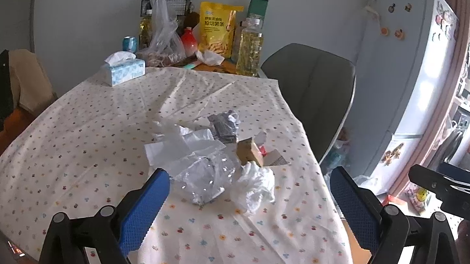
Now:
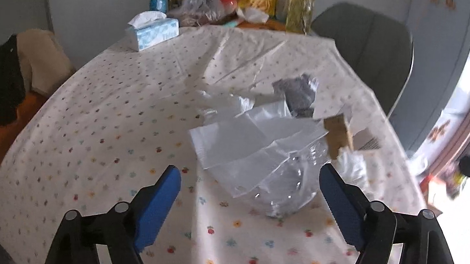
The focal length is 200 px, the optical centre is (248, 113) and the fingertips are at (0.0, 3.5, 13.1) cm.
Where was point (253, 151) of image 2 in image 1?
[181, 157]
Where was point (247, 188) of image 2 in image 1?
[174, 178]
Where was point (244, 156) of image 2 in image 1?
[175, 160]
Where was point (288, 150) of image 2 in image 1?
[199, 156]
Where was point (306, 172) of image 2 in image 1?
[217, 174]
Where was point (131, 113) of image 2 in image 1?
[106, 134]
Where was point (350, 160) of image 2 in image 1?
[253, 168]
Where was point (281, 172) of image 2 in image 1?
[200, 172]
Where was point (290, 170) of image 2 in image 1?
[207, 172]
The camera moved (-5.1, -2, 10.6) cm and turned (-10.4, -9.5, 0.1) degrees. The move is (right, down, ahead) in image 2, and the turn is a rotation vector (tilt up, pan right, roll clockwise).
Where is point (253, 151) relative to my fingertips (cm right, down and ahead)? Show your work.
In image 1: (181, 157)
Lens distortion: too large to triangulate
Depth ≈ 16.8 cm
Right of the camera = (x - centre x) × depth / focal length = (253 - 248) × 16.8 / 200 = 0.4 cm
Down from the camera = (y - centre y) × depth / focal length = (151 - 113) × 16.8 / 200 = 3.2 cm
Offset = (right, down, depth) - fingertips = (0.4, 3.2, 16.8) - (0.0, 3.5, 13.1) = (0.4, -0.3, 3.7) cm
Between the fingers? no
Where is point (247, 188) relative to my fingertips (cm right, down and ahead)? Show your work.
In image 1: (174, 178)
Lens distortion: too large to triangulate
Depth ≈ 13.8 cm
Right of the camera ≈ -0.1 cm
Down from the camera ≈ 5.5 cm
Offset = (right, down, depth) - fingertips = (-0.1, 5.5, 13.8) - (0.0, 3.5, 13.1) = (-0.1, 2.0, 0.7) cm
Between the fingers? no
